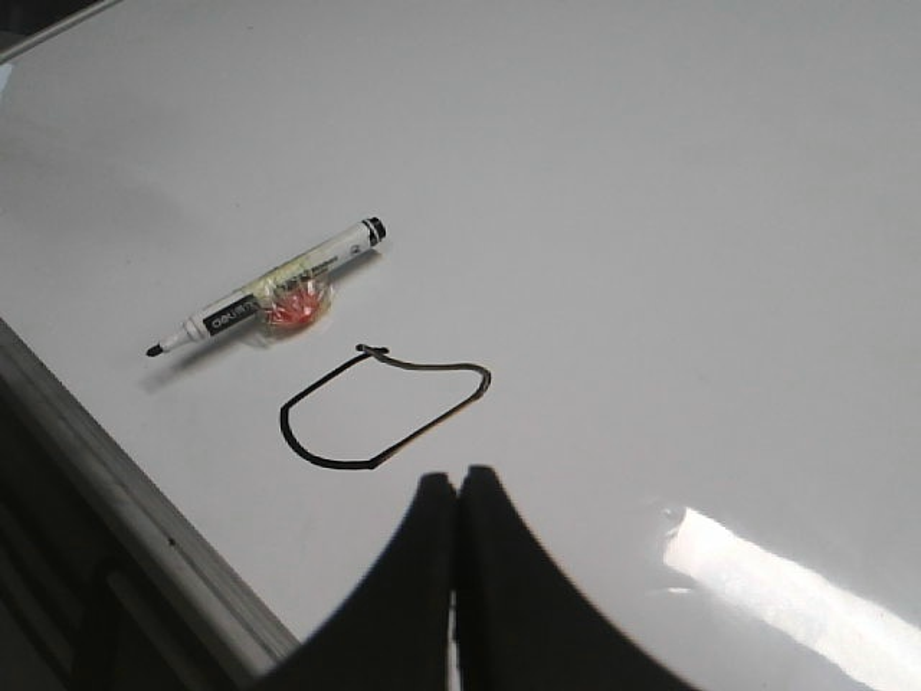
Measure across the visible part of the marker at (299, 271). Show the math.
True size ≈ 13.8 cm
Endpoints: (150, 356), (382, 225)
Size in pixels = √((382 - 150)² + (356 - 225)²) = 266 px
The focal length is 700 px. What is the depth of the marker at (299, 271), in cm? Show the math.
Distance from the camera = focal length × true size / size in pixels = 700 × 13.8 / 266 = 36.3 cm
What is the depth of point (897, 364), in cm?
32.3
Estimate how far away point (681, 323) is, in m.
0.352
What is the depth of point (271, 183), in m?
0.464
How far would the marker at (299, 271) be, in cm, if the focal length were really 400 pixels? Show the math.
Distance from the camera = focal length × true size / size in pixels = 400 × 13.8 / 266 = 20.8 cm
